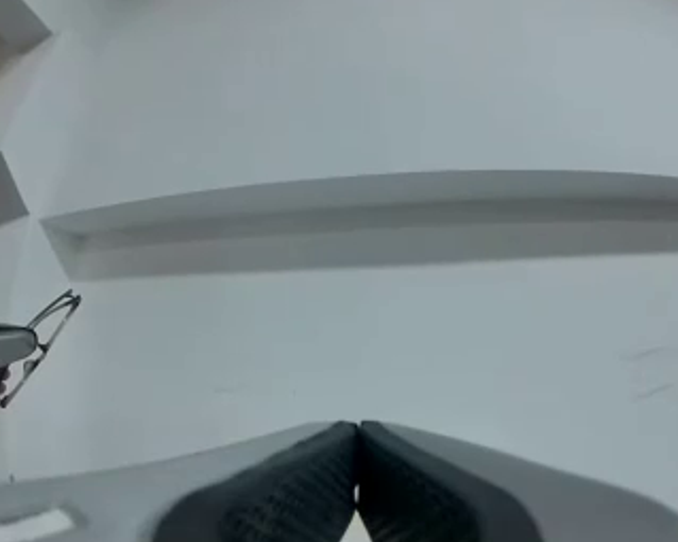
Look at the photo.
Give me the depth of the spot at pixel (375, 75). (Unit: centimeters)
Close to 71 cm.
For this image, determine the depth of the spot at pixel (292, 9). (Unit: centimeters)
Maybe 83 cm.
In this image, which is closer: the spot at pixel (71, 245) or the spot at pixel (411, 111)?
The spot at pixel (411, 111) is the nearer one.
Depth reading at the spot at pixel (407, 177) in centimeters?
About 65 cm from the camera.
